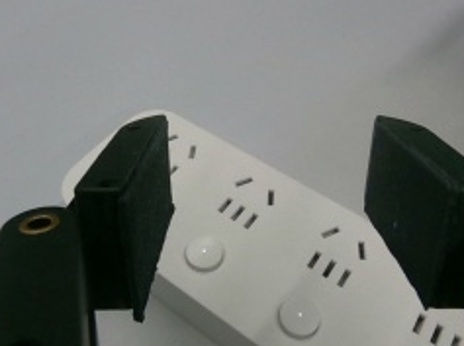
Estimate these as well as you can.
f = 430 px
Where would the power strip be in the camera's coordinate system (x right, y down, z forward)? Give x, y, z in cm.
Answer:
(1.4, 3.9, 16.1)
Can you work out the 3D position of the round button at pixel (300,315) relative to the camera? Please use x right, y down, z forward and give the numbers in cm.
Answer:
(2.1, 5.2, 15.0)
